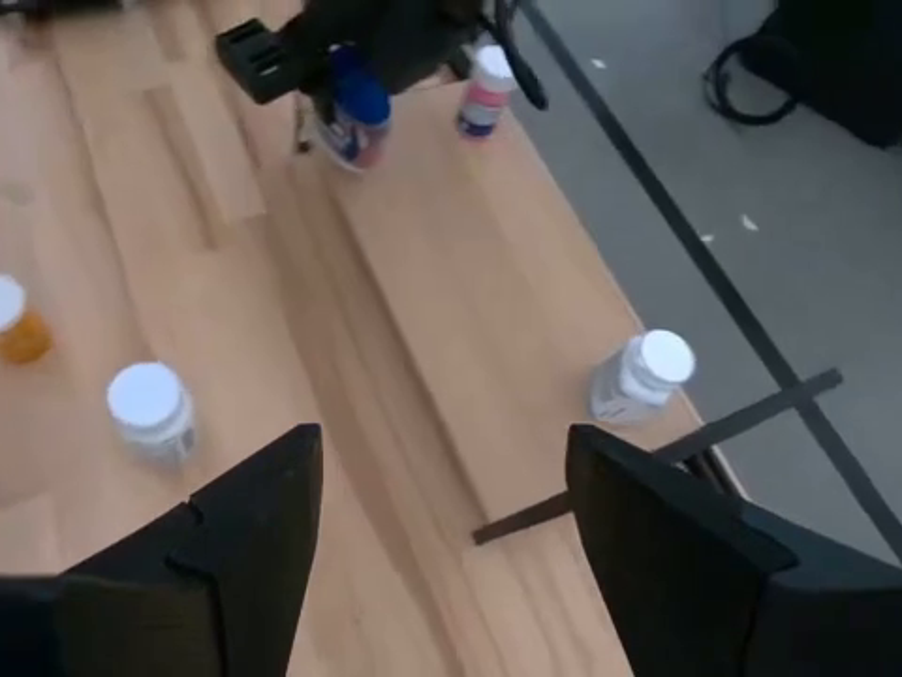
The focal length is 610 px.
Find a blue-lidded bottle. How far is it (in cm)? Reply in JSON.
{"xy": [354, 134], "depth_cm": 47.6}
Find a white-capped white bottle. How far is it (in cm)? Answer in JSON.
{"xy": [643, 375], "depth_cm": 41.3}
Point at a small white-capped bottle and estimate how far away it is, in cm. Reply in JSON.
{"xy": [149, 403], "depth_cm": 37.7}
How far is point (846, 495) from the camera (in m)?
1.481
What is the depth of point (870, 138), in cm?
201.8
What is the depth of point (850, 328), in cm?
170.7
